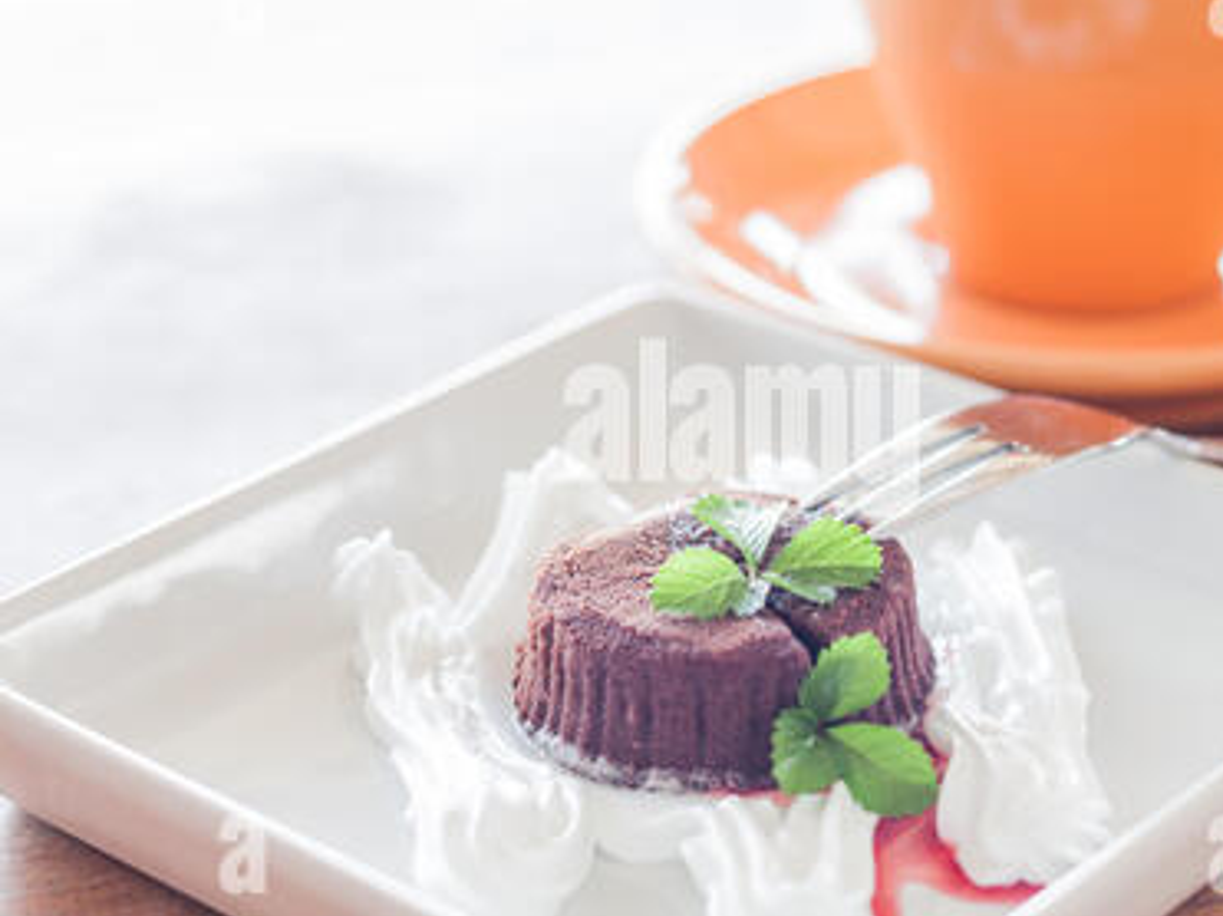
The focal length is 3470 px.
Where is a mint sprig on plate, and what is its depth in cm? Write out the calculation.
Position in the image: (753, 581)
Opposite edges: (654, 578), (878, 548)
Apparent span = √((878 - 654)² + (578 - 548)²) = 226 px
Physical span ≈ 3.5 cm
Distance from the camera = focal length · physical span / apparent span = 3470 · 3.5 / 226 = 53.7 cm
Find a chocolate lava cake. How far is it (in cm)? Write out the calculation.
Position in the image: (687, 663)
Opposite edges: (515, 670), (927, 647)
Apparent span = √((927 - 515)² + (670 - 647)²) = 413 px
Physical span ≈ 6.3 cm
Distance from the camera = focal length · physical span / apparent span = 3470 · 6.3 / 413 = 52.9 cm
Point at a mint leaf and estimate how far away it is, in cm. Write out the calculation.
Position in the image: (825, 558)
Opposite edges: (766, 574), (878, 548)
Apparent span = √((878 - 766)² + (574 - 548)²) = 115 px
Physical span ≈ 1.8 cm
Distance from the camera = focal length · physical span / apparent span = 3470 · 1.8 / 115 = 54.3 cm
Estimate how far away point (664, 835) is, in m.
0.51
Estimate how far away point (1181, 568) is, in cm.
58.1
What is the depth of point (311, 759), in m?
0.53
